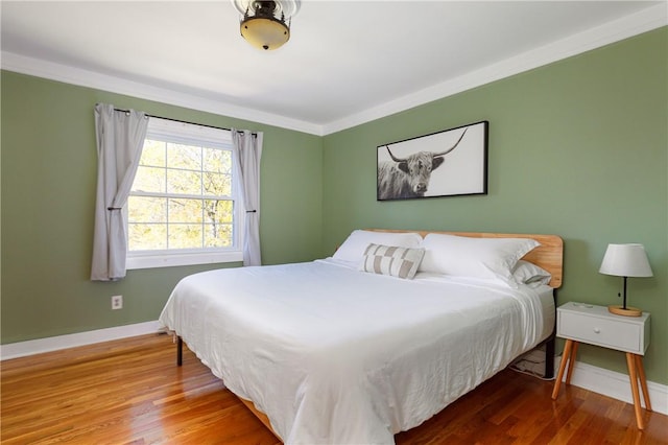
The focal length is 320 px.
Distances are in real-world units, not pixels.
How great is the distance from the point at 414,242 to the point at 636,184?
152 centimetres

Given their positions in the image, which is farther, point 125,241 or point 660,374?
point 125,241

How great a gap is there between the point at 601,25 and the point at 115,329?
454cm

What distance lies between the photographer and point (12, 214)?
2.56 metres

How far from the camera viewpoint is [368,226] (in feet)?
12.5

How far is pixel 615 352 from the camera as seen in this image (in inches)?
82.0

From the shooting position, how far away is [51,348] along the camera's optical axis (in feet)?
8.85

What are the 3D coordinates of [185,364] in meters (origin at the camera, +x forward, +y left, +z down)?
(2.48, 1.16, 1.10)

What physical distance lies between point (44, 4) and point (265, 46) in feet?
4.55

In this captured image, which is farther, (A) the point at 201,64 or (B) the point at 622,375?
(A) the point at 201,64

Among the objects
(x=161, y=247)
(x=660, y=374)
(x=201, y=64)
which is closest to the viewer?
(x=660, y=374)

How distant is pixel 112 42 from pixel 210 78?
771mm

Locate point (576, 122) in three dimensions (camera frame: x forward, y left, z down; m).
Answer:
(2.26, -1.72, -0.71)

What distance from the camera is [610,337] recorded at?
1.83 metres

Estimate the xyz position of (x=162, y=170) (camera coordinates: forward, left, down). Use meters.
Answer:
(3.29, 1.77, -0.53)

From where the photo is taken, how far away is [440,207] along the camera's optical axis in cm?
306

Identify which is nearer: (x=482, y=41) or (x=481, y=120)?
(x=482, y=41)

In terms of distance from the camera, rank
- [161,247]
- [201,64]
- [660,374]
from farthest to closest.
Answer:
[161,247] → [201,64] → [660,374]

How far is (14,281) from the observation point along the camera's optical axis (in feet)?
8.44

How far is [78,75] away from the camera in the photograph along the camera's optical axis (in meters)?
2.77

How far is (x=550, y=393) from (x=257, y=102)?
11.9 ft

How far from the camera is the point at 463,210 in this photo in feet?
9.50

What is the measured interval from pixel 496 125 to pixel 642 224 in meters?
1.21
